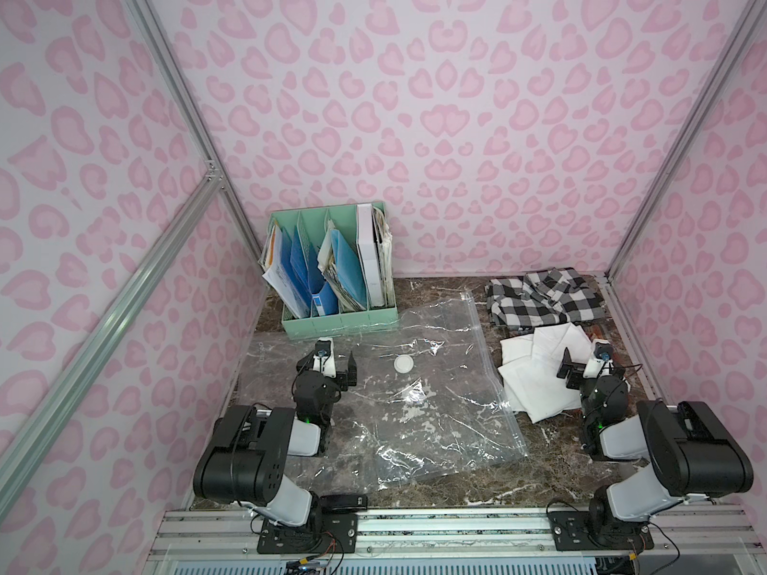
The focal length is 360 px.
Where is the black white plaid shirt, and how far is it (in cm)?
(571, 292), 114.3 cm
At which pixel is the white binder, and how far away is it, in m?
(366, 235), 0.965 m
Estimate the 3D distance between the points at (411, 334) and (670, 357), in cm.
74.0
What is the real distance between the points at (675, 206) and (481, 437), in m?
0.81
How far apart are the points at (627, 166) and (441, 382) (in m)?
0.78
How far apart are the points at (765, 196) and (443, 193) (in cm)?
71.7
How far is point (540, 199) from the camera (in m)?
1.06
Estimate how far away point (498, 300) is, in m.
1.12
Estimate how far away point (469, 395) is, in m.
0.96
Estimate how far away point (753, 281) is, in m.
0.75
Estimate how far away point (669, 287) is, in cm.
100.9
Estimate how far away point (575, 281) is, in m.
1.19
